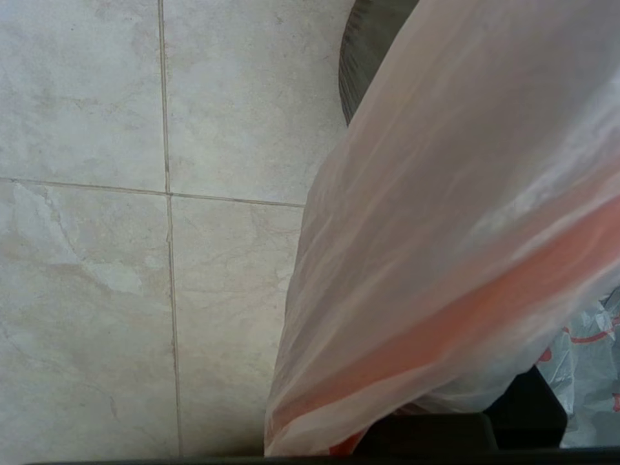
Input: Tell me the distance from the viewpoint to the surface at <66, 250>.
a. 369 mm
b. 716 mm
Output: a
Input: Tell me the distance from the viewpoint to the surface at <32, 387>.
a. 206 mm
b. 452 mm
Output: b
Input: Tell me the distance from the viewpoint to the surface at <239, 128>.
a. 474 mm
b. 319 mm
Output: b
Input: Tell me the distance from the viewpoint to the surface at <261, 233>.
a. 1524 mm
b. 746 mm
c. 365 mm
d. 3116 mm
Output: c
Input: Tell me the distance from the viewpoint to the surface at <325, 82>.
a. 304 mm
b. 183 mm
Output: a
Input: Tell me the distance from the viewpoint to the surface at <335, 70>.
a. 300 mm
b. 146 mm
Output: a
